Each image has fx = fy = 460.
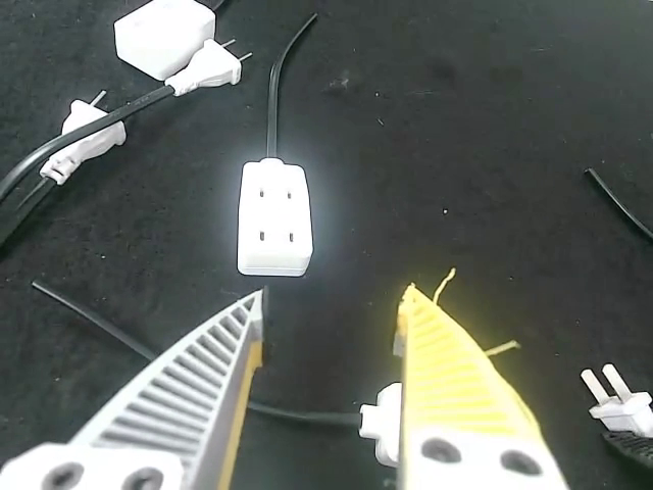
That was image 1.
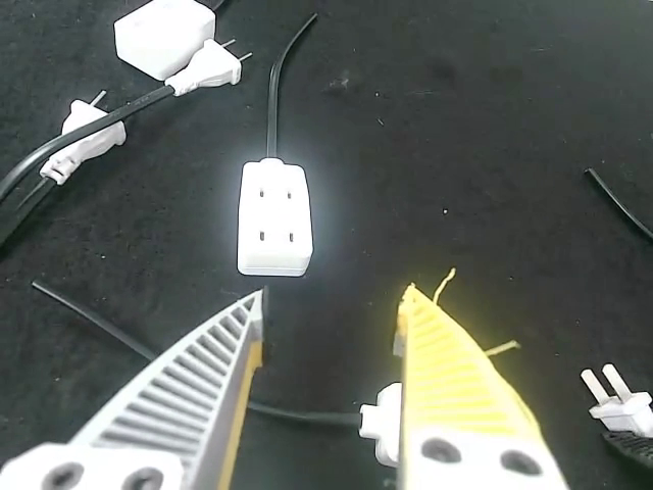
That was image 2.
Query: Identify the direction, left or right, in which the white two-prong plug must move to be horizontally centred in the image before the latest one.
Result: left
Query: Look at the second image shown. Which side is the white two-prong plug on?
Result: right
